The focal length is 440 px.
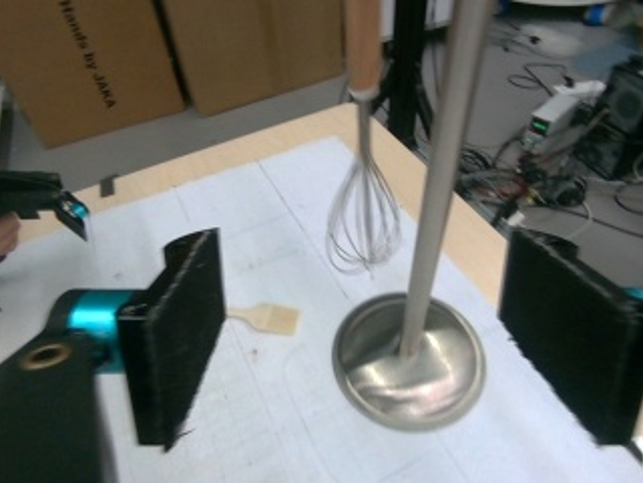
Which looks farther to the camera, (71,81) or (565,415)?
(71,81)

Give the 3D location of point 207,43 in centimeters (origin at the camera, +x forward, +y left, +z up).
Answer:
(174.7, 45.7, 79.7)

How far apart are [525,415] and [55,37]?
1.897m

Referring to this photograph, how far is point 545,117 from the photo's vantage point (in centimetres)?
153.9

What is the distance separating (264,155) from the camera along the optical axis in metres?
0.694

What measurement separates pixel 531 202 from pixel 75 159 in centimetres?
175.5

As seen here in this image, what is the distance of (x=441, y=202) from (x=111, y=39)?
1824mm

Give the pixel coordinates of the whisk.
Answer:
(358, 216)

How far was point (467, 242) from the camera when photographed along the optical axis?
1.770ft

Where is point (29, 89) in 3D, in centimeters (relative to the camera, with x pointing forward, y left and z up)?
(166.2, 112.7, 58.6)

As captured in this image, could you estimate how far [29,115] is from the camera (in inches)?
67.75

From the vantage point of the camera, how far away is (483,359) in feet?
1.379

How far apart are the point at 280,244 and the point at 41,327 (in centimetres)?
28.4

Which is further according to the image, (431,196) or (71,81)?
(71,81)

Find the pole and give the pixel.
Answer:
(439, 182)

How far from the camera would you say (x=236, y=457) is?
376 mm

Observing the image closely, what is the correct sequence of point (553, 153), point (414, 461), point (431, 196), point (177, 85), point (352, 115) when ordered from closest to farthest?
point (431, 196)
point (414, 461)
point (352, 115)
point (553, 153)
point (177, 85)

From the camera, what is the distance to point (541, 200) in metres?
1.448

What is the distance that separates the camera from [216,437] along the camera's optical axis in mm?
388
